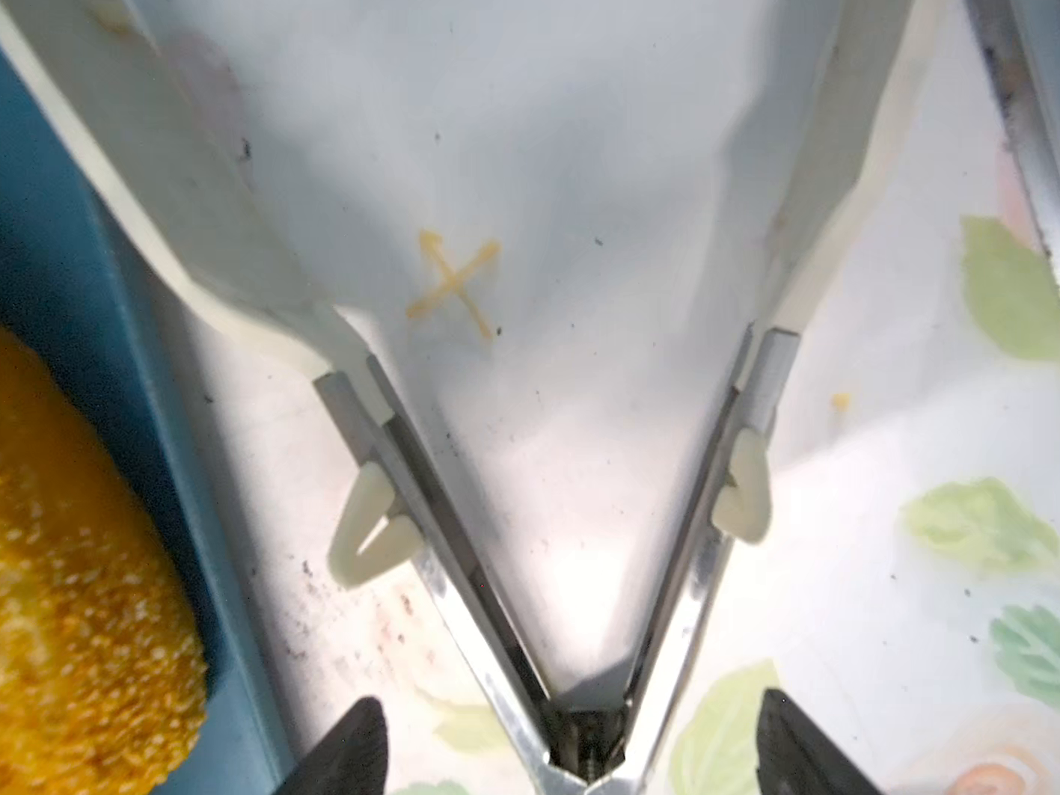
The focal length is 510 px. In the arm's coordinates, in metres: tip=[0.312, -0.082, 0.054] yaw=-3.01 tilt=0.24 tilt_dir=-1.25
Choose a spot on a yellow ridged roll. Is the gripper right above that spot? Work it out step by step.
Yellow ridged roll: pixel (20, 695)
Where the gripper would land: (565, 593)
Offset right in the image ≈ -0.100 m
Offset up in the image ≈ 0.005 m (as if seen from straight overhead; perspective puts the point's pixel below the landing spot)
Image right, in the arm's axes = (cos(yaw), sin(yaw)) = (cos(-3.01), sin(-3.01)) = (-0.991, -0.131)
Image up, in the arm's axes = (-sin(yaw), cos(yaw)) = (0.131, -0.991)
Move = offset right × image right + offset up × image up = -0.100 × (-0.991, -0.131) + 0.005 × (0.131, -0.991) = (0.100, 0.008) m
Target = tip + move = (0.312, -0.082) + (0.100, 0.008) = (0.412, -0.074) m
Length of the move = √(0.100² + 0.008²) = 0.100 m
Lined up (within 0.02 m)? 0.100 ≥ 0.02, so no
